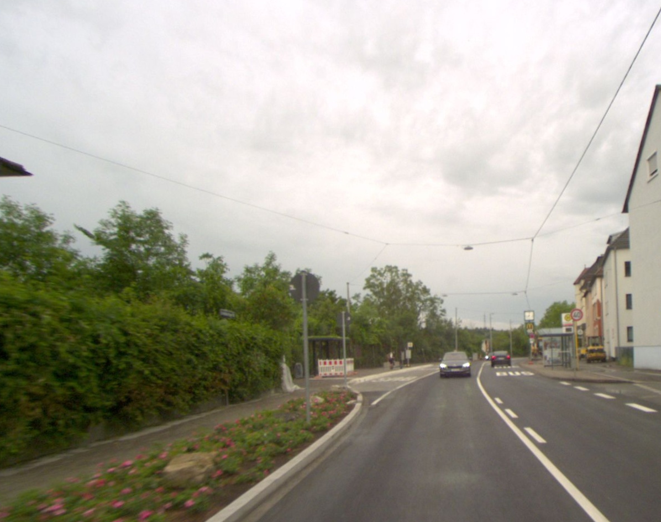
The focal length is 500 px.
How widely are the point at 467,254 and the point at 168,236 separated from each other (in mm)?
14604

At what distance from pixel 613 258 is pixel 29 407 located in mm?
42635

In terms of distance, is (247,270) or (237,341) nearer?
(237,341)

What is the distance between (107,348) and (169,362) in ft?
7.78

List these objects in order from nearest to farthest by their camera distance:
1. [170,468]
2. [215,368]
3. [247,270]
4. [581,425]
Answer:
[170,468] → [581,425] → [215,368] → [247,270]

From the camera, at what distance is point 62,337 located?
356 inches

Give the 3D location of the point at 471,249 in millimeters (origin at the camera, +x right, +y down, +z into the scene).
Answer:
(7544, -684, 26154)

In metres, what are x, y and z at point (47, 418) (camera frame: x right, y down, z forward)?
(-4.12, 2.44, 8.47)

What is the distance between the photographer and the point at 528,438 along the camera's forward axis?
7.93 meters

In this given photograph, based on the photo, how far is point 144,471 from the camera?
656 cm

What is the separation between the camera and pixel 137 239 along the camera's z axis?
69.2ft

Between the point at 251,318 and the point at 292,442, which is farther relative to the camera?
the point at 251,318

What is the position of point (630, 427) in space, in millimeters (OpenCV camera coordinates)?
(5657, 3078, 8201)

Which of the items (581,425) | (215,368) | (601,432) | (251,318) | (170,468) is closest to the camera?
(170,468)

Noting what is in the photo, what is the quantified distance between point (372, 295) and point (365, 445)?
61838mm

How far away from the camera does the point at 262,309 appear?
19062 mm

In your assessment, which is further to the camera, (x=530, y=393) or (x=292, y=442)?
(x=530, y=393)

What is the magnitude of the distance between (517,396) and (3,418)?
12.7 metres

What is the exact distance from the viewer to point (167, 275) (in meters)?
19.2

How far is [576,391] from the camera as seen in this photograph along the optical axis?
15.5 meters

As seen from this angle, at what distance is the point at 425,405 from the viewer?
14.0 metres

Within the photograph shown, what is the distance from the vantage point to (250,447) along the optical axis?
7.86 m

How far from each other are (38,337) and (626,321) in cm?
4203
